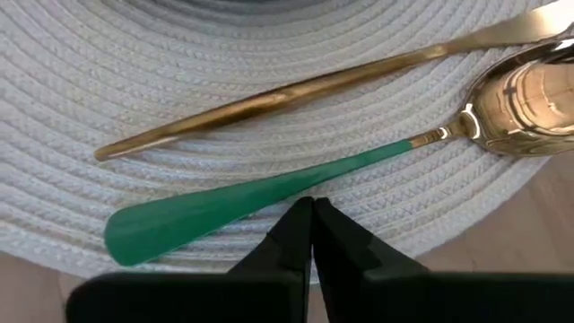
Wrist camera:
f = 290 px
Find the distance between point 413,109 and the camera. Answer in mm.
119 millimeters

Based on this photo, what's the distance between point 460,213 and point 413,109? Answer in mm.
47 millimeters

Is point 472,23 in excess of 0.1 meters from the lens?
Yes

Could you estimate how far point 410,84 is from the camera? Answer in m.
0.121 meters

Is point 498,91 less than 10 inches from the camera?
Yes

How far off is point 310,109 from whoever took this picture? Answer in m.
0.116 meters

